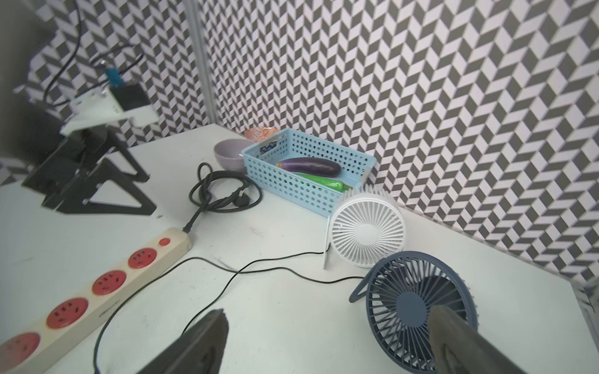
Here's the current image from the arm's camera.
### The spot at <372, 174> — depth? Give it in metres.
approx. 0.579m

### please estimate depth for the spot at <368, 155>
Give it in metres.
approx. 0.552m

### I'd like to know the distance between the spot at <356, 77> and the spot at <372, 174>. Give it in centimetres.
approx. 23.2cm

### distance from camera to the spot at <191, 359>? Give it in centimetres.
approx. 7.6cm

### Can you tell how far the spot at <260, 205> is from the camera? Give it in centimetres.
approx. 49.5cm

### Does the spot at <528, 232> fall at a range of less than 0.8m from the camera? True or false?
true

